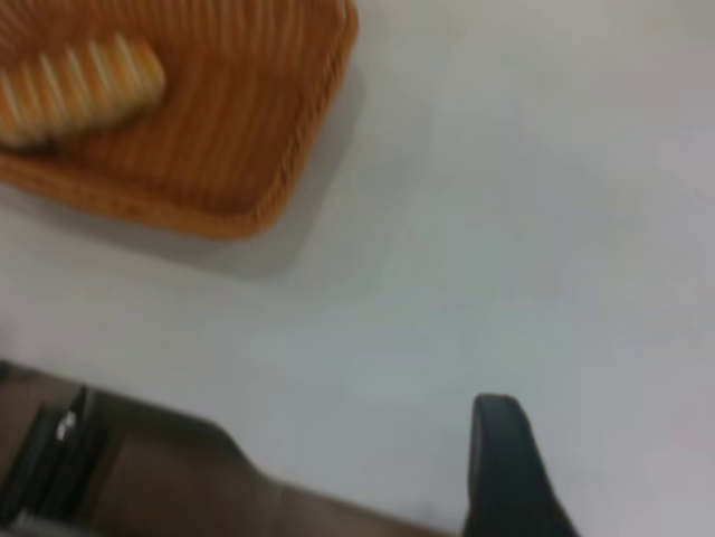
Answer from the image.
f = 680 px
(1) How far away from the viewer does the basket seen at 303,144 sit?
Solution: 45.1 centimeters
